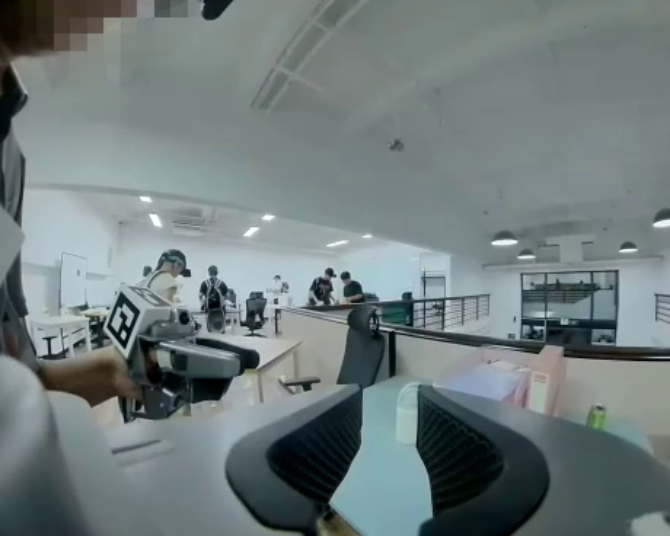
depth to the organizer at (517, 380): 0.4 metres
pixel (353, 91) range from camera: 2.3 metres
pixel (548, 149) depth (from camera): 2.3 metres
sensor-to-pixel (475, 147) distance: 2.8 metres
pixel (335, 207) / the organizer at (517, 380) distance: 3.0 metres
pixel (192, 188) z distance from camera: 2.2 metres
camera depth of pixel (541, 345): 0.6 metres
